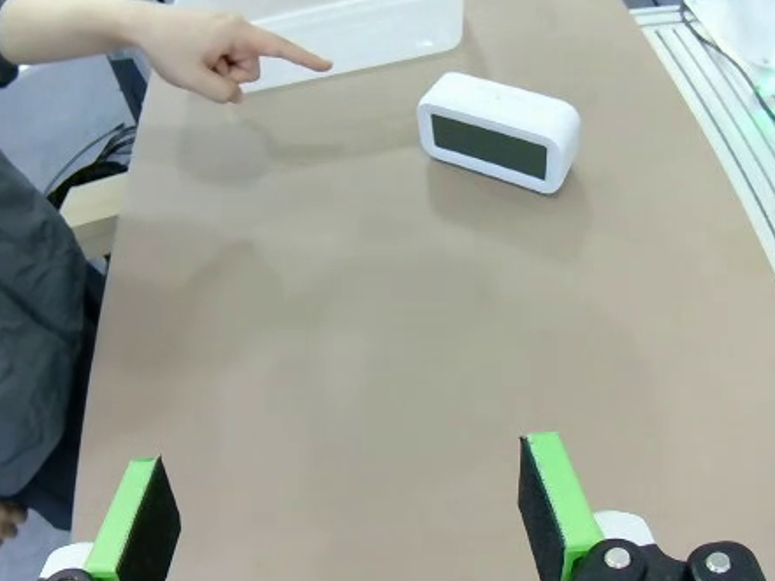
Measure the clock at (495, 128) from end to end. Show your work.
Physical size ≈ 14.0 cm
Endpoints: (419, 103), (574, 154)
Size in pixels = sqrt((574 - 419)^2 + (154 - 103)^2) = 163 px
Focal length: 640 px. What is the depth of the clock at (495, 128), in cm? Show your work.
Distance from the camera = focal length * physical size / size in pixels = 640 * 14.0 / 163 = 55.0 cm
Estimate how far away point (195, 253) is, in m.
0.592
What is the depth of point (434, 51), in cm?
66.4
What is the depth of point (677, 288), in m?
0.461
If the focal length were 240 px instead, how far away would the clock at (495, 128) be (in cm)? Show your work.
Distance from the camera = focal length * physical size / size in pixels = 240 * 14.0 / 163 = 20.6 cm
